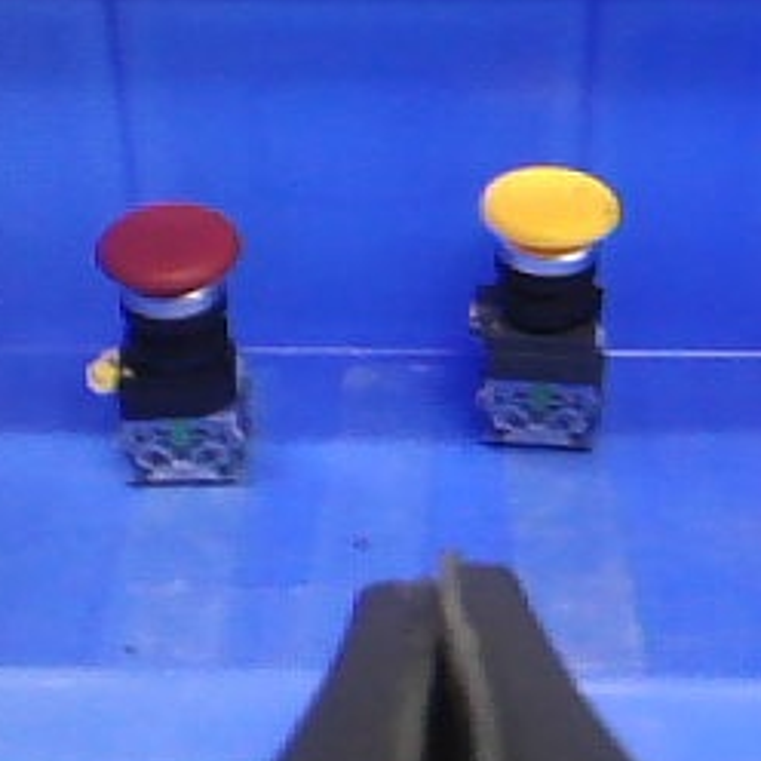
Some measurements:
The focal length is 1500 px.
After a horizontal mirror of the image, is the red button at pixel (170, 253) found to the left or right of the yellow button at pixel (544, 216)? Right
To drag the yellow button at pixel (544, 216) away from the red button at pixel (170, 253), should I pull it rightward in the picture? Yes
